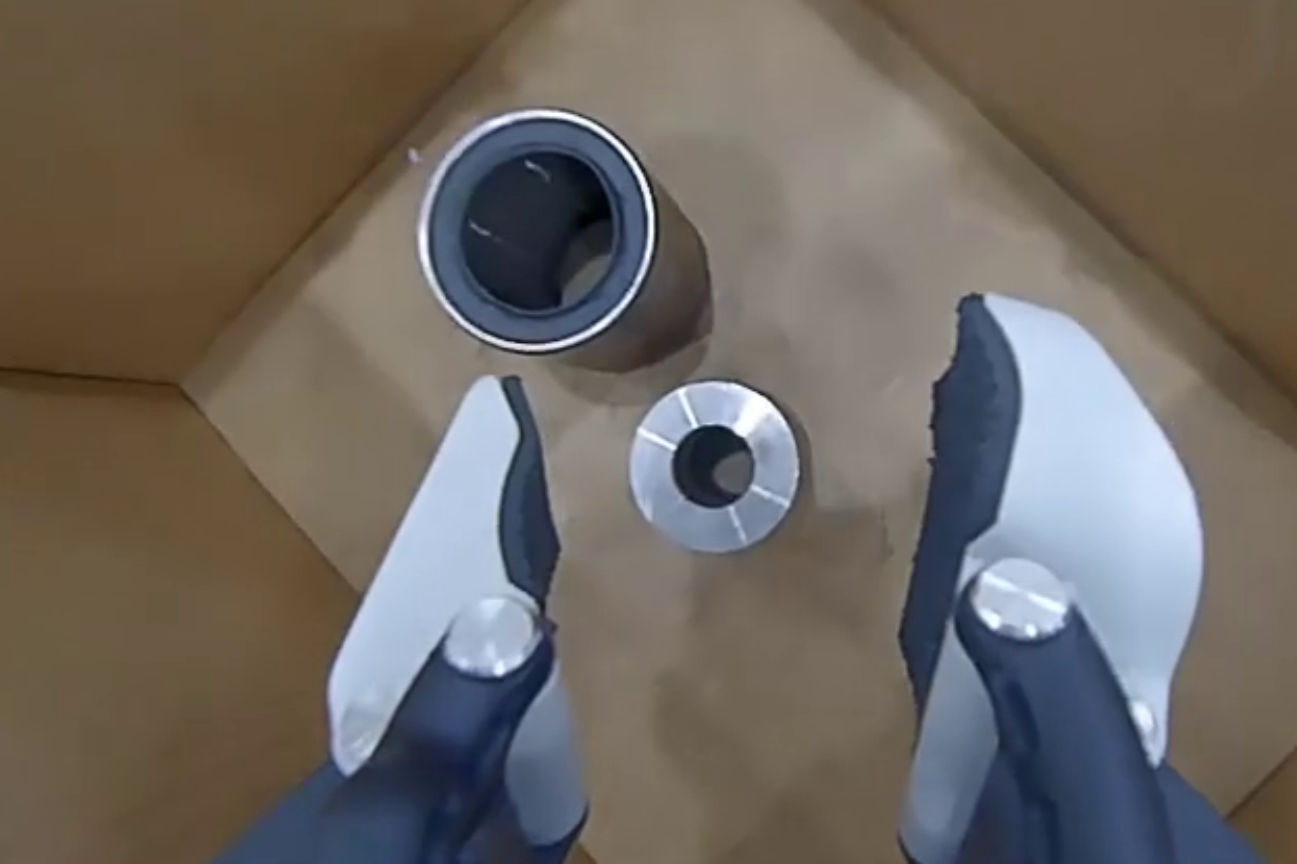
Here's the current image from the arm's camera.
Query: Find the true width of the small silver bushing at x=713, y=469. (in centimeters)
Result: 3.8 centimeters
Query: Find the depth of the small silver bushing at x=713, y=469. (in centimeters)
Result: 22.9 centimeters
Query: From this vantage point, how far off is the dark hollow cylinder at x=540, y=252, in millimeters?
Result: 231 millimeters
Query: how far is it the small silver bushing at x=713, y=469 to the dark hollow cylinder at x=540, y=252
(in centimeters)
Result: 6.4 centimeters
